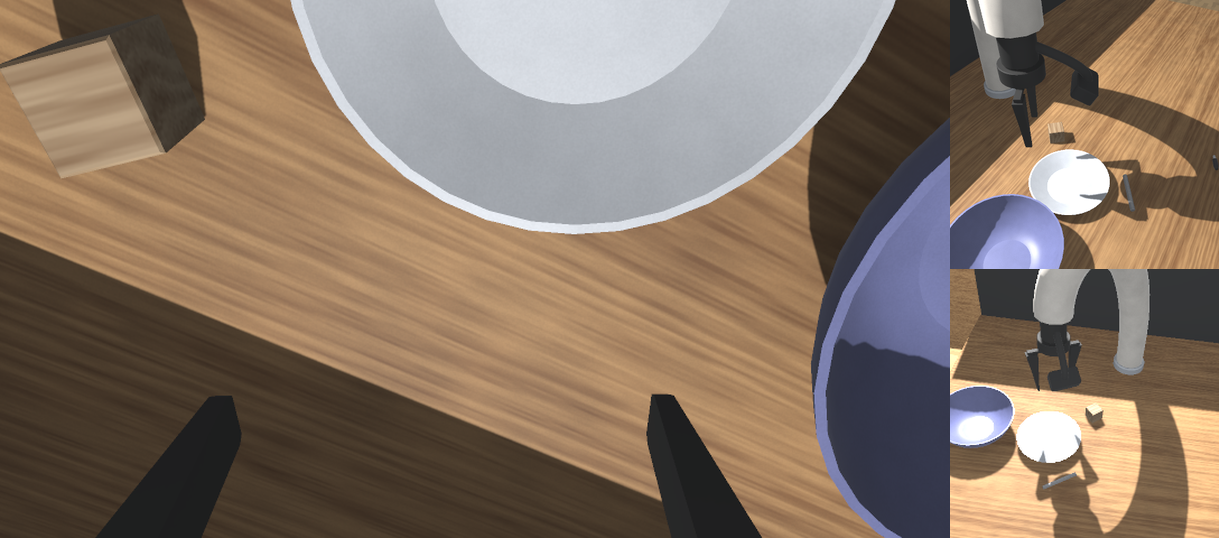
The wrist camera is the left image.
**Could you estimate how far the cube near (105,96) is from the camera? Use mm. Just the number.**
182

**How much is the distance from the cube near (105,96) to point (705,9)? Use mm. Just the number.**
161

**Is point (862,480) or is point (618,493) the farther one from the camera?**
point (618,493)

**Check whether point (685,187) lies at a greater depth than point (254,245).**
No.

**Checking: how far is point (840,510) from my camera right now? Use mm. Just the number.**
292

